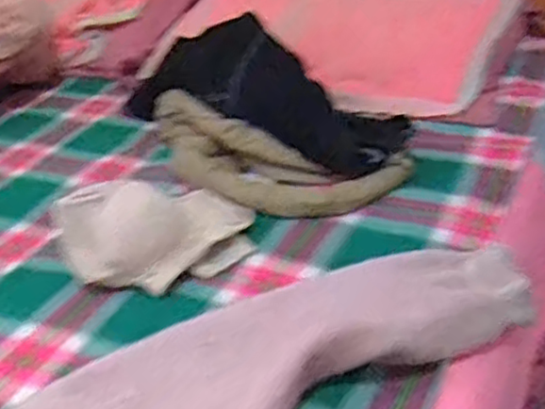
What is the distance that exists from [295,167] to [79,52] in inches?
26.62

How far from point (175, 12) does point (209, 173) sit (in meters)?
0.79

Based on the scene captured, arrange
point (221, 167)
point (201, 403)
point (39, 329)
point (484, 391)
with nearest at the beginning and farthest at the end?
1. point (201, 403)
2. point (484, 391)
3. point (39, 329)
4. point (221, 167)

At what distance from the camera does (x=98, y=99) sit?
1.29m

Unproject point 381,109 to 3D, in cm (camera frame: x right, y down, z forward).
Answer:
(17.7, -15.4, 110.6)

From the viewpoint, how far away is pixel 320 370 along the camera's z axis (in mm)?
600

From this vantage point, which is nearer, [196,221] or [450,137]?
[196,221]

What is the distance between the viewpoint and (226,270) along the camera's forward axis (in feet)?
2.62

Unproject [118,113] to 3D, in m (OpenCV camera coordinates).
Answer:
(-0.284, -0.168, 1.243)

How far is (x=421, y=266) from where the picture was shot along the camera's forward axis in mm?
716

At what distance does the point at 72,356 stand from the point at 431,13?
93.7 cm

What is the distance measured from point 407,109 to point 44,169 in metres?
0.59

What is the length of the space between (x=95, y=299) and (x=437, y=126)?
1.848 ft

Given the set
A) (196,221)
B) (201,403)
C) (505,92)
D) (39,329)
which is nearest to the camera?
(201,403)

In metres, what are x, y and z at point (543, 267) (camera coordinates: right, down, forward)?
(0.448, 0.104, 1.137)

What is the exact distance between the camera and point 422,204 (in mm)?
872

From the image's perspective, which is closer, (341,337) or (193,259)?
(341,337)

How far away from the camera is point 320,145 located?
3.203 ft

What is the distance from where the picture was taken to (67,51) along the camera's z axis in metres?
1.40

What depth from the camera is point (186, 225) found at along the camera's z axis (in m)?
0.82

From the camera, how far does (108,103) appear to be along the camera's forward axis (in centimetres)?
126.8

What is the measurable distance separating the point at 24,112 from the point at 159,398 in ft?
2.79

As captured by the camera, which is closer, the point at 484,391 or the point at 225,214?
the point at 484,391
